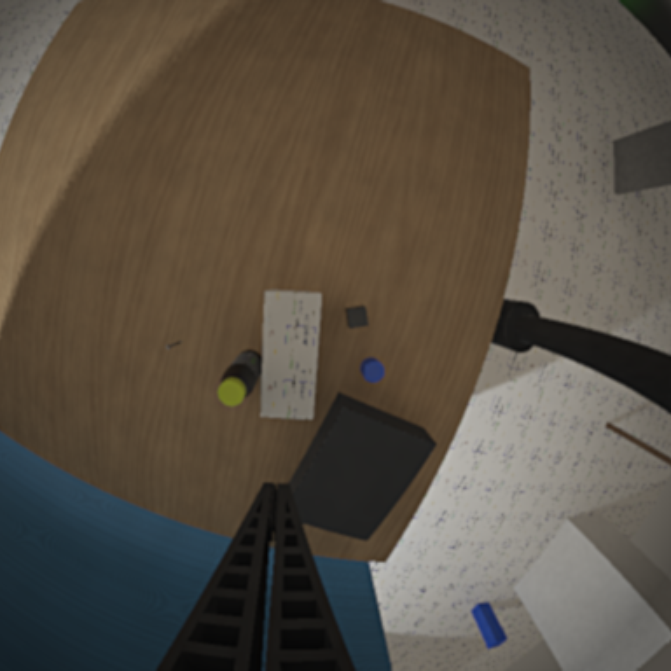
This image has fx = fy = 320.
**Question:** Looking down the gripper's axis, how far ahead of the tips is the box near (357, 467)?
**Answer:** 28.1cm

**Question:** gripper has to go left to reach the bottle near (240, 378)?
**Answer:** yes

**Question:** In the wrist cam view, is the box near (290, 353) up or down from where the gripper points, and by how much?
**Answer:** 0.5cm up

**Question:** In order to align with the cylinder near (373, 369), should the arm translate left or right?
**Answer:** right

